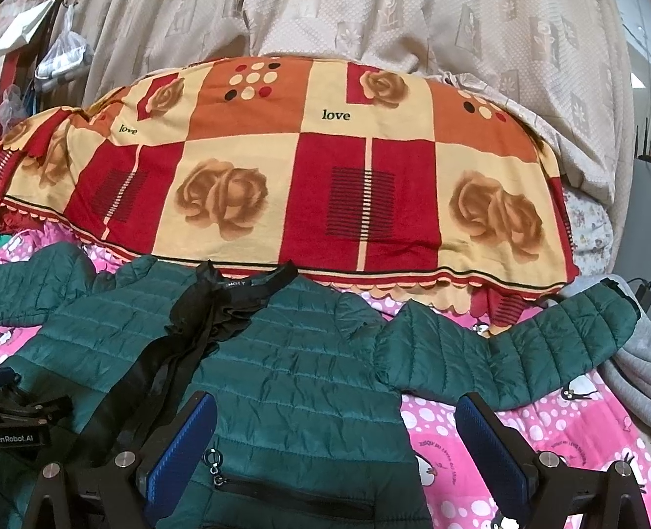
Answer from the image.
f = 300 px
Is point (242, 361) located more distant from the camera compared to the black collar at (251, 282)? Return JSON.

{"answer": false}

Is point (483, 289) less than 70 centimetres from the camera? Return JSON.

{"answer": true}

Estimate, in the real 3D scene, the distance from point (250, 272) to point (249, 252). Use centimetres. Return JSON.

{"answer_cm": 4}

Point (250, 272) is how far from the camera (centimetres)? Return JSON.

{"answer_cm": 53}

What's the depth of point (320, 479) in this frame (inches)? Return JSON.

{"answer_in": 7}

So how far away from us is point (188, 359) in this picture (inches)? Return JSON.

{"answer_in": 10}

